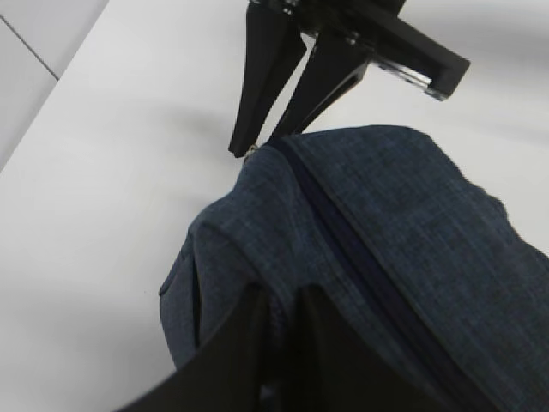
Query: If I'm looking through this camera, how far away is the spot at x=154, y=68?
Result: 41.4 cm
Query: please estimate depth for the spot at x=272, y=355
Result: 10.6 cm
Query: Ranking the spot at x=161, y=150 and the spot at x=301, y=300 by distance from the camera, which comes out farther?
Result: The spot at x=161, y=150
